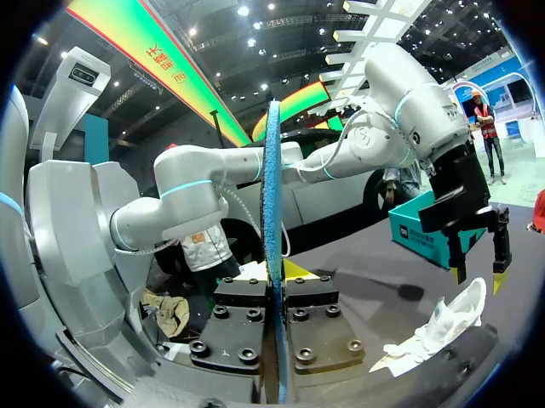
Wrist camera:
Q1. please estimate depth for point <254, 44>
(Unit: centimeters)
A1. Roughly 411.6 centimeters.

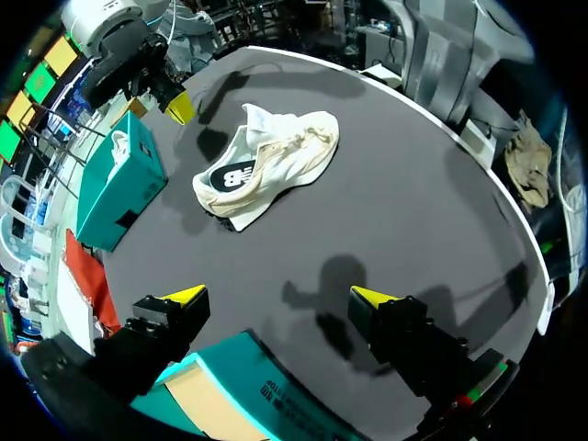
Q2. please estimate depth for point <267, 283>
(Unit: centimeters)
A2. Roughly 30.1 centimeters.

